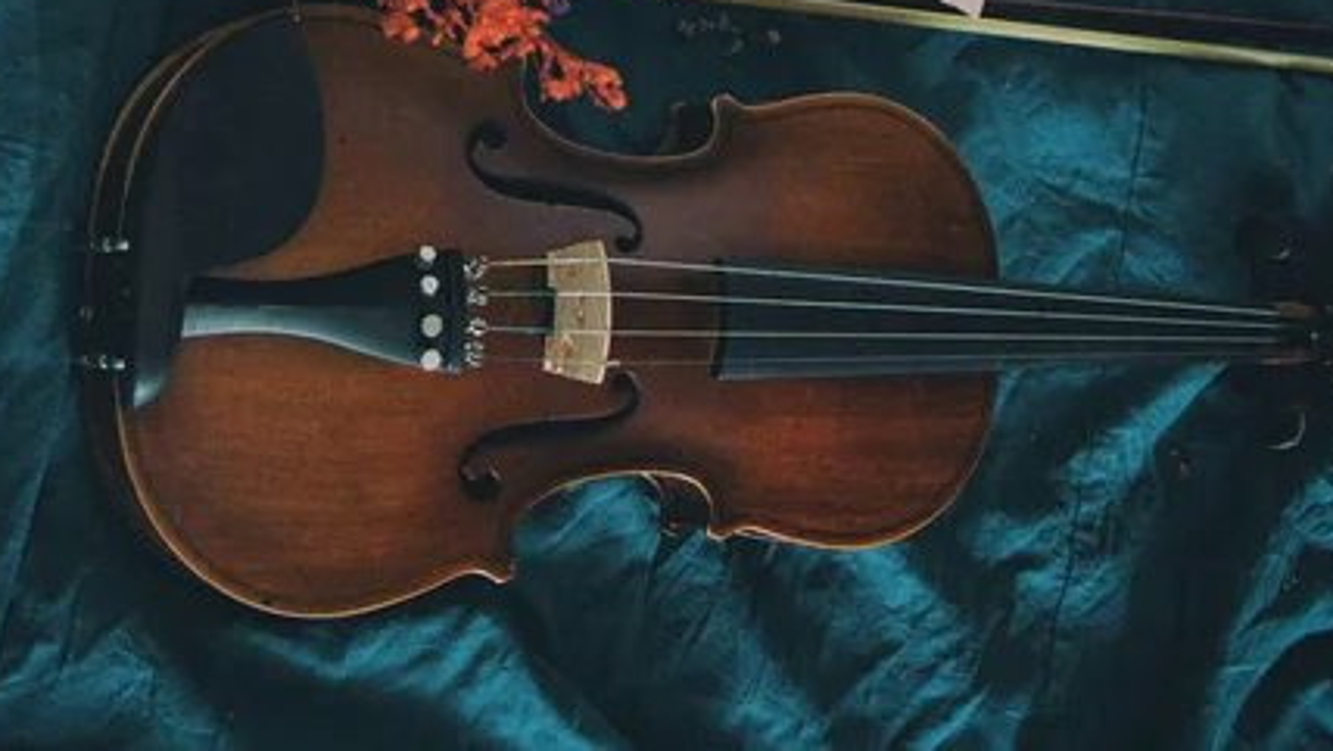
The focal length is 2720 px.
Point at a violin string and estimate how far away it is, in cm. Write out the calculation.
Location: (904, 363)
Edge pixels: (481, 363), (1272, 350)
Span in pixels = √((1272 − 481)² + (363 − 350)²) = 791 px
Physical span ≈ 30.7 cm
Depth = focal length × physical span / span in pixels = 2720 × 30.7 / 791 = 105.6 cm
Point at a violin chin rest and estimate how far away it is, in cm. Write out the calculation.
Location: (219, 182)
Edge pixels: (126, 391), (291, 20)
Span in pixels = √((291 − 126)² + (391 − 20)²) = 406 px
Physical span ≈ 14.6 cm
Depth = focal length × physical span / span in pixels = 2720 × 14.6 / 406 = 97.8 cm
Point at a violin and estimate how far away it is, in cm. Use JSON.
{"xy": [555, 316], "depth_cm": 99.9}
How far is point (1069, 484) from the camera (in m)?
1.177
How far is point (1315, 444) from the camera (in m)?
1.204
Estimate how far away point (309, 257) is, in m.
0.986
